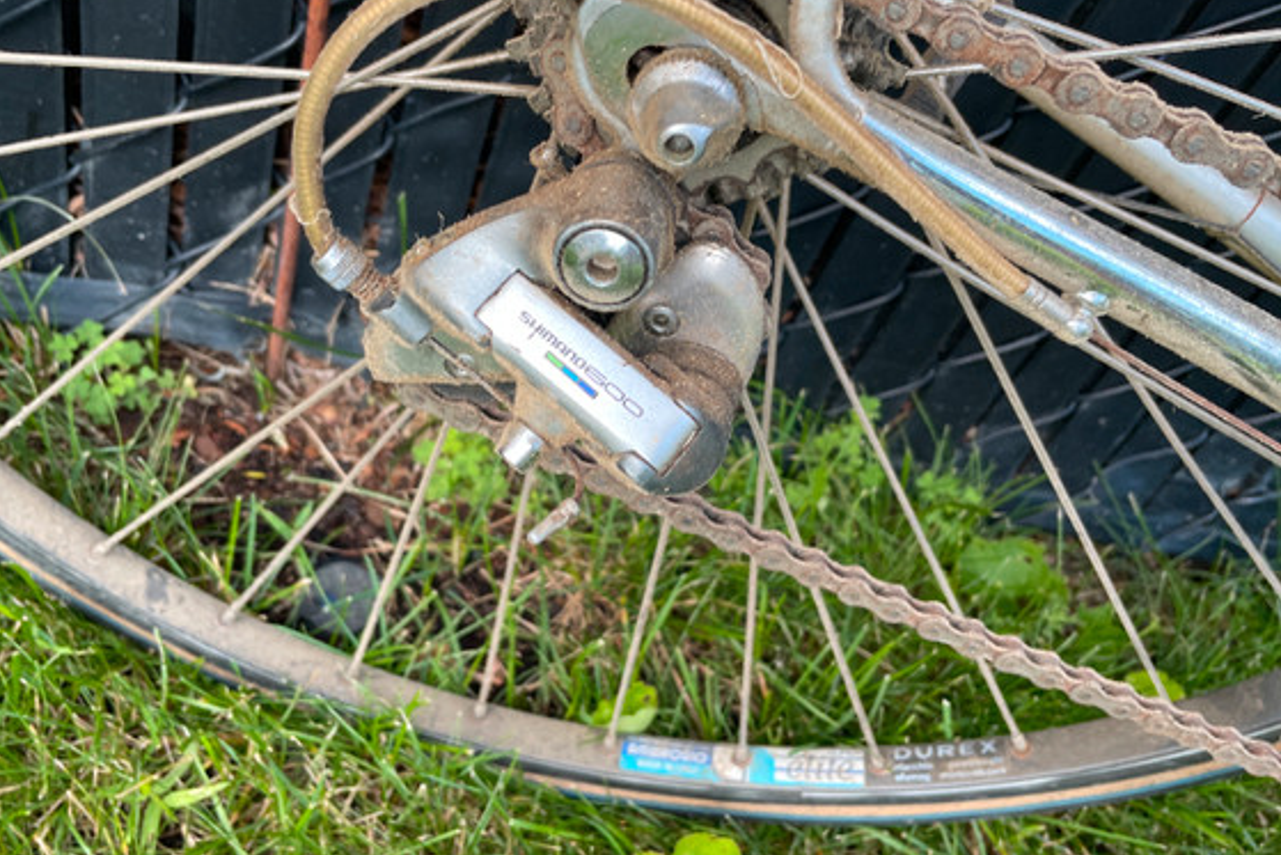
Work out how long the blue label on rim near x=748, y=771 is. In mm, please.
90 mm
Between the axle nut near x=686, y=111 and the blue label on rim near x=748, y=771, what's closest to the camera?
the axle nut
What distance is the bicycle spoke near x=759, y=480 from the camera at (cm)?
78.6 cm
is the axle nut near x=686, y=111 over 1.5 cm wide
yes
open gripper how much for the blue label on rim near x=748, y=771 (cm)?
1.4 cm
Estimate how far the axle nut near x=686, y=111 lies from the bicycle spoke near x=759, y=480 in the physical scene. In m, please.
0.212 m
